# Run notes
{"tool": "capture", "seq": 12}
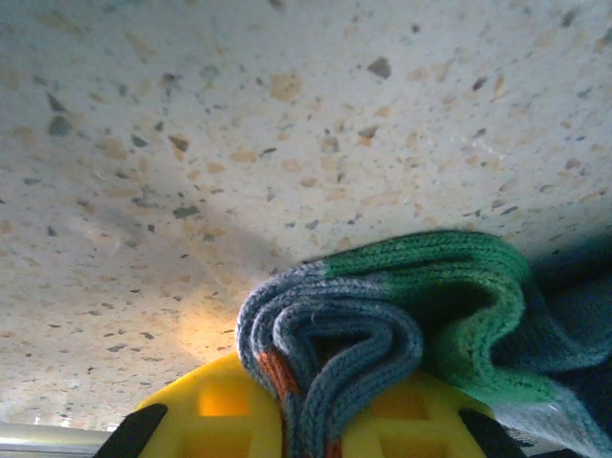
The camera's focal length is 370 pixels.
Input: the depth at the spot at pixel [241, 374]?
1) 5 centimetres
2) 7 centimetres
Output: 2)
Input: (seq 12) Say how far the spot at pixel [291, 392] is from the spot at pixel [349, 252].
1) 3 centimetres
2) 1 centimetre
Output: 1)
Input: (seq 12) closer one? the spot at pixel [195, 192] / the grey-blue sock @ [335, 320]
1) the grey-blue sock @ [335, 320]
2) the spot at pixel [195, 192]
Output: 2)
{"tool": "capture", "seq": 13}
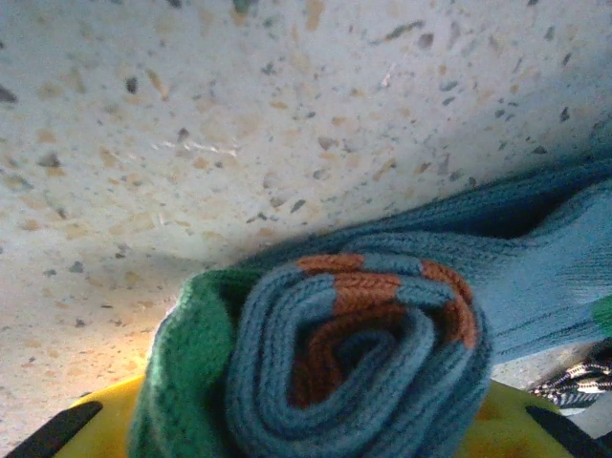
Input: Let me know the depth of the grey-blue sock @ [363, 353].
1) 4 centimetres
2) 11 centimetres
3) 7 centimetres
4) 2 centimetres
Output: 3)
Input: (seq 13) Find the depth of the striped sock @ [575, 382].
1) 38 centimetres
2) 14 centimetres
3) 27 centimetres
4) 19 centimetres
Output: 4)
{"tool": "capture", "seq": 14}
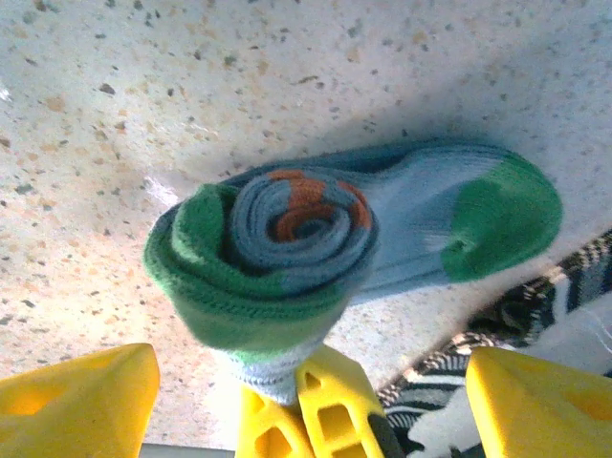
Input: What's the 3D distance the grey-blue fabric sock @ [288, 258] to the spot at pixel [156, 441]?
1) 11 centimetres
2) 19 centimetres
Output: 2)
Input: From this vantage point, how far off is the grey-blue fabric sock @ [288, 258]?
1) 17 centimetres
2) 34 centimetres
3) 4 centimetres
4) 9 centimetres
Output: 4)
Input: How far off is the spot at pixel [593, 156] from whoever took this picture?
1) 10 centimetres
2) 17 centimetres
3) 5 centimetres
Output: 2)
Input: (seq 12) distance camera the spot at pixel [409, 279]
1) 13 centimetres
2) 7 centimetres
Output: 2)
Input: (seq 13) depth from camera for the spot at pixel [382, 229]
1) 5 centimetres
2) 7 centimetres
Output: 2)
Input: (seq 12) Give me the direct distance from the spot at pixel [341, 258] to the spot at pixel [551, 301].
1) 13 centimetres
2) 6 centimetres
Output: 2)
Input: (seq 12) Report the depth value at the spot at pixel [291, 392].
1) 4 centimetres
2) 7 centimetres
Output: 2)
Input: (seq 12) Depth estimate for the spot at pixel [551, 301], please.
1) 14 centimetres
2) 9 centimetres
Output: 2)
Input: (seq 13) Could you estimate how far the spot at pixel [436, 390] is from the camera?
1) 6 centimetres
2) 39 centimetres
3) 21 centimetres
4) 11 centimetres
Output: 1)
